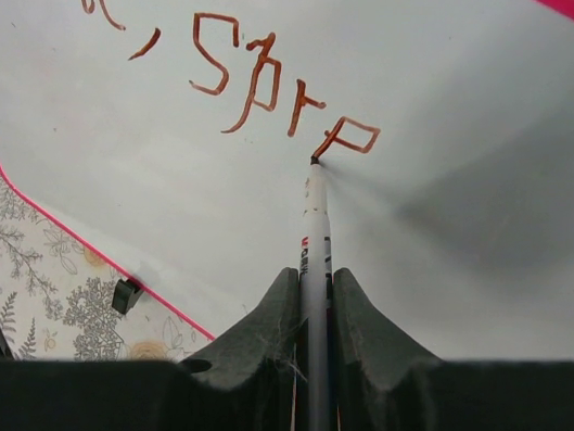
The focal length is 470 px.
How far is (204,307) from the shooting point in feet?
1.068

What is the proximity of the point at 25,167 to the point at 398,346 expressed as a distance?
341mm

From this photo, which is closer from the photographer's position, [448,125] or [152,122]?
[448,125]

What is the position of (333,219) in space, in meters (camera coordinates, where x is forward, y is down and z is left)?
(0.198, 0.002, -0.020)

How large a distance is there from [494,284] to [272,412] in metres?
0.130

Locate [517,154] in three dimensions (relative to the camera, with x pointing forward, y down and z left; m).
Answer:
(0.136, -0.018, -0.069)

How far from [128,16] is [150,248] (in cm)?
16.0

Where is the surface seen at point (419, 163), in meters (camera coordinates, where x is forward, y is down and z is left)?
(0.157, -0.018, -0.045)

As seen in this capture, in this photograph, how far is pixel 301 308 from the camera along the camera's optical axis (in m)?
0.122

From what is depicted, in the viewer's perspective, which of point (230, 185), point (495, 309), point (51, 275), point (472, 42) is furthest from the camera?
point (51, 275)

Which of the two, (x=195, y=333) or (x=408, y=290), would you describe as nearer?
(x=408, y=290)

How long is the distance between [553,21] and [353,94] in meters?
0.064

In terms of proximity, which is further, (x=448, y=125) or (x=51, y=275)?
(x=51, y=275)

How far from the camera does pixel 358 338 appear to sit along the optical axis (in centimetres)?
8.8

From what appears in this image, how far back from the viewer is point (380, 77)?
147 millimetres

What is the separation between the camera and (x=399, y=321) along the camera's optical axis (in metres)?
0.216

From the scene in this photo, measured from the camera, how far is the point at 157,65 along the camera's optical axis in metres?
0.204

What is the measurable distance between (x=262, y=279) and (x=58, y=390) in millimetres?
230

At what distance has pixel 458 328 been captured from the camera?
0.648 ft

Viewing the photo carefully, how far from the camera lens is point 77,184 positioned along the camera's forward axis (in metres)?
0.319

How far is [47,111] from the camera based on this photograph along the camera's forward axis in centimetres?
28.1

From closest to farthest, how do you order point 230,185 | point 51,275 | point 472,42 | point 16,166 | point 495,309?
point 472,42, point 495,309, point 230,185, point 16,166, point 51,275

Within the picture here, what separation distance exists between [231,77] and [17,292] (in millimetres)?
340
